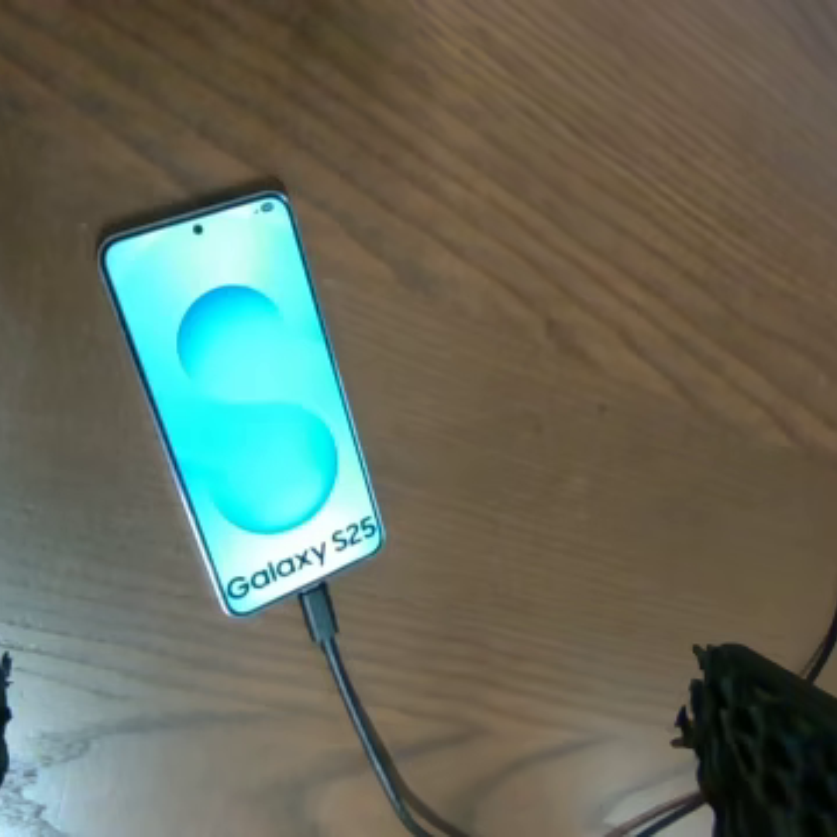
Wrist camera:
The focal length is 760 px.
- Would a 13 centimetres slot accommodate the phone widthwise?
- Yes
- From where this photo was taken, how far away is the phone? Say it as you would aloud.
- Twenty-six centimetres
- Need to know how long the phone is before moving on. Say it as you would aloud.
- Fourteen centimetres
